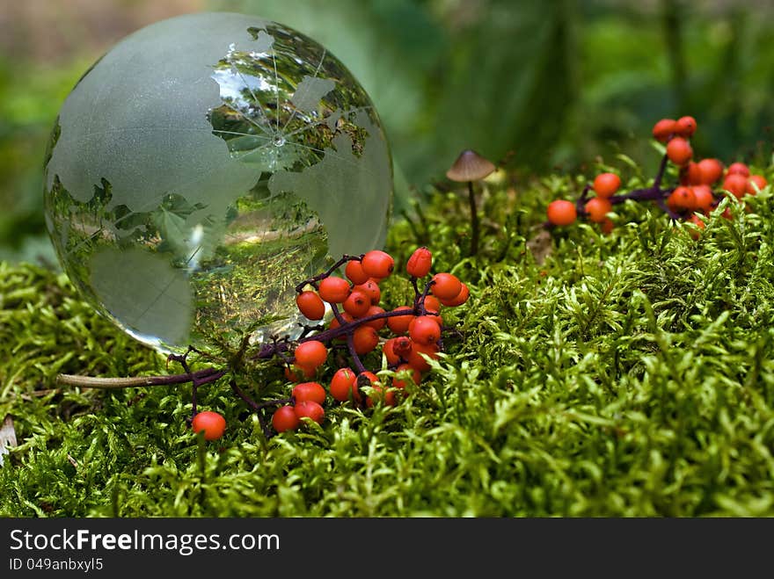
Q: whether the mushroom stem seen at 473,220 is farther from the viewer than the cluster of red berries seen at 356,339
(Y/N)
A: Y
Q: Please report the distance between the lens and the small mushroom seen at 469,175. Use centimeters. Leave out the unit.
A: 25.7
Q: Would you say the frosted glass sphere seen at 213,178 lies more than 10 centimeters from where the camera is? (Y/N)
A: Y
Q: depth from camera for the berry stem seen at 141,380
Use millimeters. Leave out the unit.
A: 239
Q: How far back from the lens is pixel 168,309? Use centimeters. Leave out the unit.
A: 24.6
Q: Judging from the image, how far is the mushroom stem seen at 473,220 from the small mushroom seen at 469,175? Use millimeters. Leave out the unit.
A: 26
